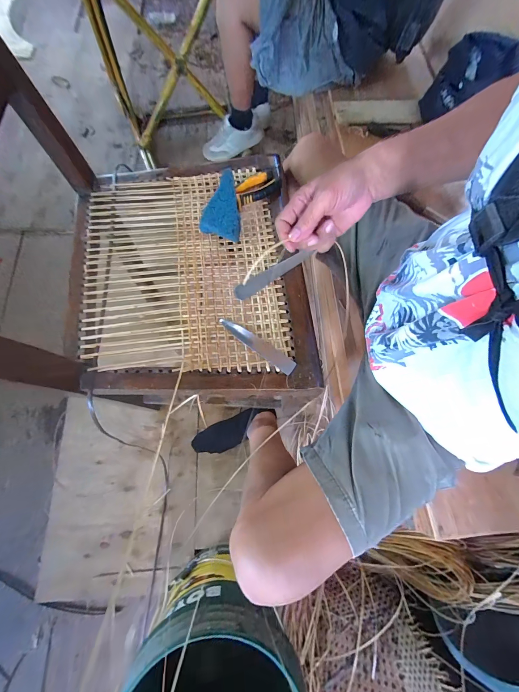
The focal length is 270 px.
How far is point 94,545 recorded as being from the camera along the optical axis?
2.348 feet

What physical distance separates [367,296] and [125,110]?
49.34 inches

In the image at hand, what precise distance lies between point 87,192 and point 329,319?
66.4cm

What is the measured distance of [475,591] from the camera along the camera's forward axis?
1.712 ft

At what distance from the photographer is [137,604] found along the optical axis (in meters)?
0.671

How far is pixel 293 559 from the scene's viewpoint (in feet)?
1.076

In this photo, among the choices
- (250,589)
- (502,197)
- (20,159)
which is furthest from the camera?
(20,159)

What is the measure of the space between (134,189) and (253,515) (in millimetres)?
605

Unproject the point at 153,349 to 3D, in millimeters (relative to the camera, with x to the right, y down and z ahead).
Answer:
(-167, 5, 432)

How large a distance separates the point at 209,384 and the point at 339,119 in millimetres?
862

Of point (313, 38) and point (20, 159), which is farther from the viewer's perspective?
point (20, 159)

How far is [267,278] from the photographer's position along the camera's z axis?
476 mm

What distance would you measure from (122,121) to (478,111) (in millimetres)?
1391

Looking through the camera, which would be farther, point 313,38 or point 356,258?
point 313,38

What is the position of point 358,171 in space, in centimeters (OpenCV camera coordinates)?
(12.3, -21.8, 34.3)

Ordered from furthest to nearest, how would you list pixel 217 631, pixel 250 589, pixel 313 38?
pixel 313 38, pixel 217 631, pixel 250 589

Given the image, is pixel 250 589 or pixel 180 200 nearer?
pixel 250 589

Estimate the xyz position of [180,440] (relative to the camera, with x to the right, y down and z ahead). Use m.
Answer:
(-0.232, 0.275, 0.801)

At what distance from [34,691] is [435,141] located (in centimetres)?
131.4

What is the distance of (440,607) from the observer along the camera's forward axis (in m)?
0.554

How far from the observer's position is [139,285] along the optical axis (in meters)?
0.466

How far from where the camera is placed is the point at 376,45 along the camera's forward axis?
0.768 metres

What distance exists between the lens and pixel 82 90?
1.244 metres
